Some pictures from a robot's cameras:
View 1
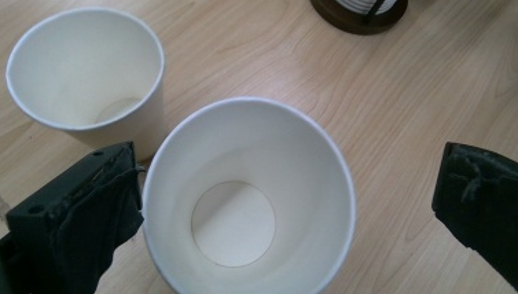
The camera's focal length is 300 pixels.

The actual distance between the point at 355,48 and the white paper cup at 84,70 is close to 239 mm.
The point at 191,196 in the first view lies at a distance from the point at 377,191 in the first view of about 150 mm.
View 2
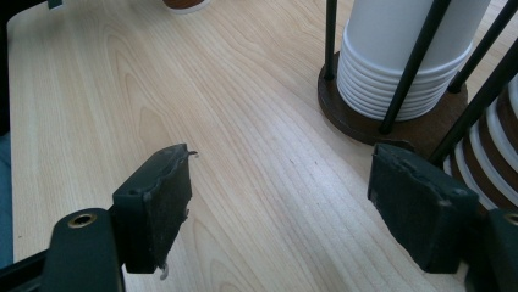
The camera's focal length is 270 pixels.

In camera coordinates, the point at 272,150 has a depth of 205 mm.
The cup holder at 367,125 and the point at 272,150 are 72 mm apart.
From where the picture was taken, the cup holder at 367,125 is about 189 mm away.
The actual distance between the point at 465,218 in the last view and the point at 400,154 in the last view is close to 27 mm.
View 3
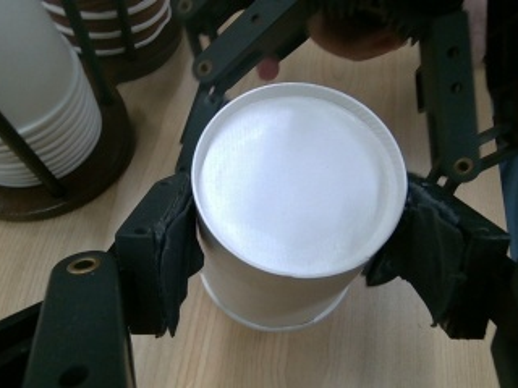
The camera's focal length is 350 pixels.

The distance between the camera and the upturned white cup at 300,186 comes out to 87 mm.
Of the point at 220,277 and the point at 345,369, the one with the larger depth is the point at 345,369.
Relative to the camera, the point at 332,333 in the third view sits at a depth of 191 mm.
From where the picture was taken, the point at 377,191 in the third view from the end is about 247 mm away.
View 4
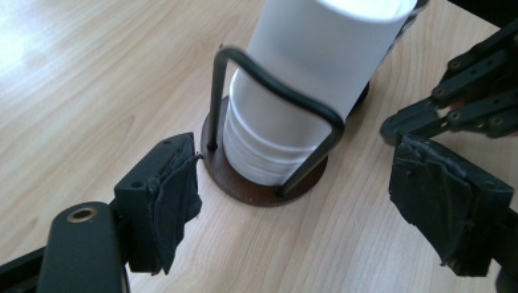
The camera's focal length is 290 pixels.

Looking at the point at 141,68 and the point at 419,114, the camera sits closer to the point at 419,114.
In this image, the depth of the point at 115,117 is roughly 240 mm.
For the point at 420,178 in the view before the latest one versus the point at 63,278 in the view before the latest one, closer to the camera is the point at 63,278 in the view before the latest one.
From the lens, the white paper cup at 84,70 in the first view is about 191 mm away.
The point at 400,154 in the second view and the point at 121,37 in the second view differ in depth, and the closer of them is the point at 400,154 in the second view.
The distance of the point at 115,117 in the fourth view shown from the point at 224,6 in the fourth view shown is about 175 mm.
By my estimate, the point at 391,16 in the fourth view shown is 108 mm from the camera.
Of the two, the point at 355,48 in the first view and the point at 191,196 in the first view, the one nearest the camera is the point at 191,196 in the first view.
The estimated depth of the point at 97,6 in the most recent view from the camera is 290 mm.
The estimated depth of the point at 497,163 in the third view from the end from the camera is 108 mm.
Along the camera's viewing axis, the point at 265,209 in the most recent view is 226 mm out.
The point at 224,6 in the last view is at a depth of 321 mm.
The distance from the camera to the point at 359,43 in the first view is 300 mm.
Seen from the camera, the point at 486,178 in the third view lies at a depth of 248 mm.
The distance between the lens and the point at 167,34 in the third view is 243 mm.
